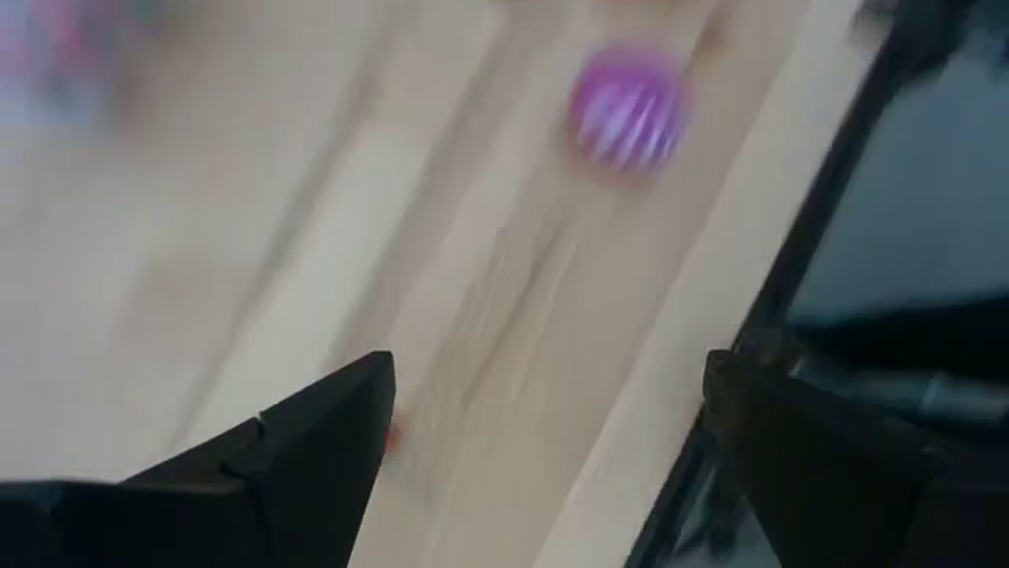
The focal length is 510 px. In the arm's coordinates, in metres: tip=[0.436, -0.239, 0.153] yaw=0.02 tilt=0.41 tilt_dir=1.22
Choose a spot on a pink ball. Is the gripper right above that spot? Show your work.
Pink ball: pixel (628, 109)
Spot straight below the gripper: (483, 336)
Gap right in the picture ≈ 0.056 m
Gap up in the picture ≈ 0.098 m
Picture right, in the arm's axes = (cos(yaw), sin(yaw)) = (cos(0.02), sin(0.02)) = (1.000, 0.020)
Picture up, in the arm's axes = (-sin(yaw), cos(yaw)) = (-0.020, 1.000)
Move = gap right × picture right + gap up × picture up = 0.056 × (1.000, 0.020) + 0.098 × (-0.020, 1.000) = (0.054, 0.099) m
Goal = tip + move = (0.436, -0.239) + (0.054, 0.099) = (0.490, -0.140) m
Length of the move = √(0.054² + 0.099²) = 0.113 m
Lined up (within 0.02 m)? 0.113 ≥ 0.02, so no
